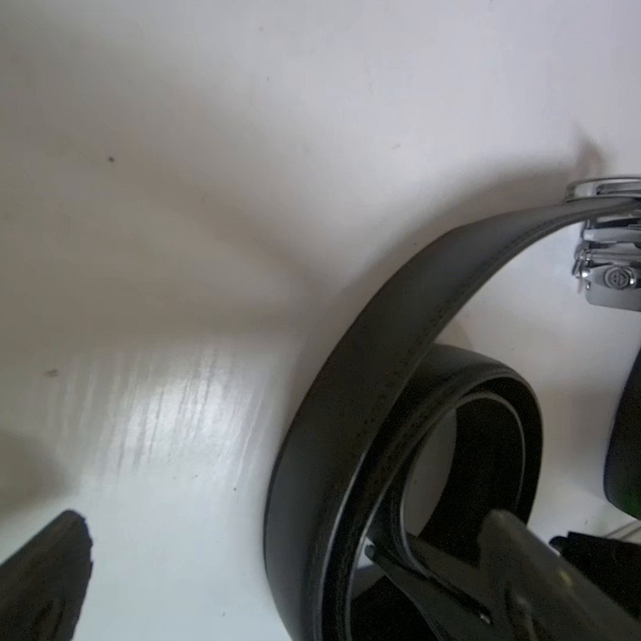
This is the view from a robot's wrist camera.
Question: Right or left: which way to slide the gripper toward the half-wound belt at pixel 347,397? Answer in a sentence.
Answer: To grasp the half-wound belt at pixel 347,397, the jaws have to slide right.

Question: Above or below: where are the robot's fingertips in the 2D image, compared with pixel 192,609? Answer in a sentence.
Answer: In the 2D image, the robot's fingertips are above pixel 192,609.

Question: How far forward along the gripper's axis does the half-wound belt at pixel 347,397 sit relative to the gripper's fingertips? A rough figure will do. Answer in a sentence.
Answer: In the pointing direction, the distance still to close between the jaws and the half-wound belt at pixel 347,397 is 4 cm.

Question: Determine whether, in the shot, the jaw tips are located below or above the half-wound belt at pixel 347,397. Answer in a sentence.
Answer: In the shot, the jaw tips are below the half-wound belt at pixel 347,397.

